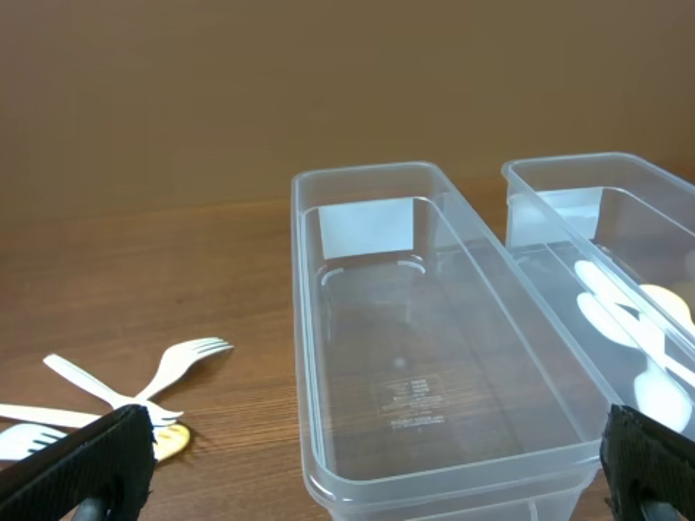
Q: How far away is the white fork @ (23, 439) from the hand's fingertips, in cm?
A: 30 cm
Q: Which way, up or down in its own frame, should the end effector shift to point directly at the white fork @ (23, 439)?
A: down
